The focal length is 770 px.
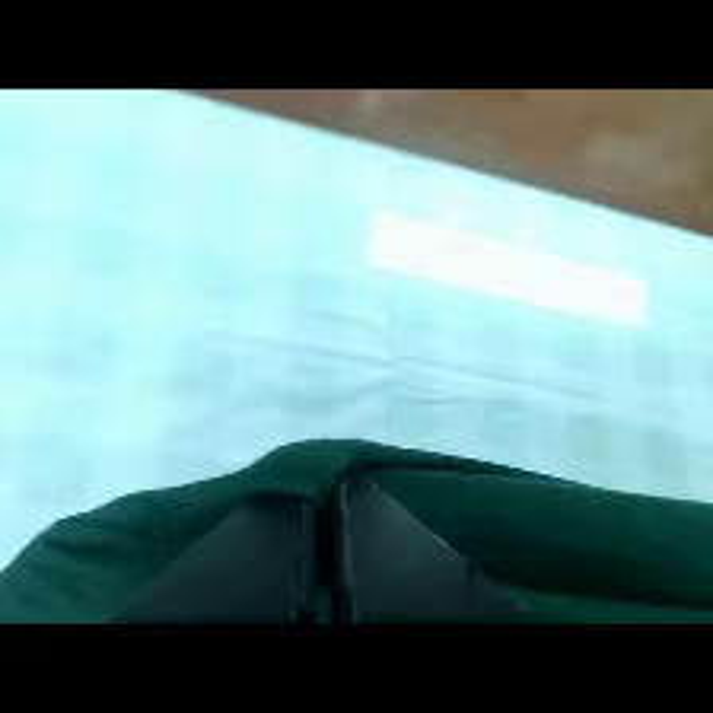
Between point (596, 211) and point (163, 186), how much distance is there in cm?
38.0

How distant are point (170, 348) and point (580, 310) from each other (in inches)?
13.32

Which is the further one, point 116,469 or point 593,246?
point 593,246

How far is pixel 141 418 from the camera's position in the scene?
0.477 meters

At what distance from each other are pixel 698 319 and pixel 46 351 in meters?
0.538

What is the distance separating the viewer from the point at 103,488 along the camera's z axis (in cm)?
45.1

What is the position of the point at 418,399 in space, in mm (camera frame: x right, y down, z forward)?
(62, 22, 550)

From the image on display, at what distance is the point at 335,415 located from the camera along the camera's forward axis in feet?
1.708

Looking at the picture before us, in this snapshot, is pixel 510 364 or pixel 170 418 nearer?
pixel 170 418

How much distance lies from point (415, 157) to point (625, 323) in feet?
0.734

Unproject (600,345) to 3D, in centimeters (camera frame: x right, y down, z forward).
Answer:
(21.8, -1.9, 62.3)

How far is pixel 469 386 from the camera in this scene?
0.568 metres

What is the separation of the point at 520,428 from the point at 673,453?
5.48 inches

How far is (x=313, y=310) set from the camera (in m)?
0.548

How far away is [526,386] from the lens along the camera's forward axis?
58.7cm

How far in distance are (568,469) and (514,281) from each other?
156 mm

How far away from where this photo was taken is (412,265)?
1.937ft

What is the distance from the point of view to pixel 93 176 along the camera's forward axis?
0.532 metres

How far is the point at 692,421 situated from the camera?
0.628 meters

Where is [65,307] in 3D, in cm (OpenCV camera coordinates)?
(-17.1, -4.0, 48.9)
